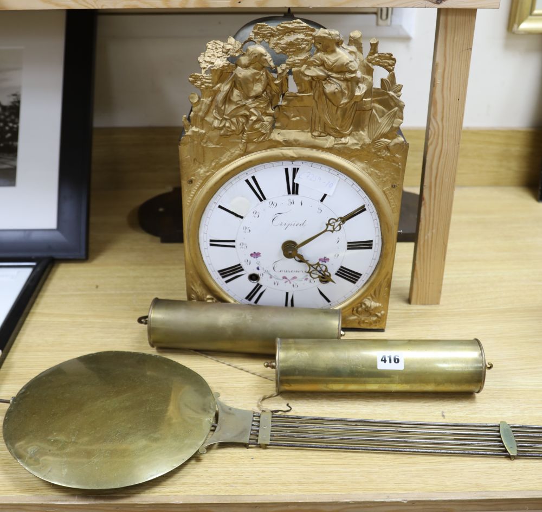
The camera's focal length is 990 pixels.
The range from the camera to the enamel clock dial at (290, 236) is 121 cm.
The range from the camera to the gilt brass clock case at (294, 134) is 116 cm.
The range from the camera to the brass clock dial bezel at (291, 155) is 116 cm.
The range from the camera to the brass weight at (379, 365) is 113 cm.
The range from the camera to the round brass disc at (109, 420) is 107 cm.
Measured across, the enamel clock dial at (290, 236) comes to 22 cm.
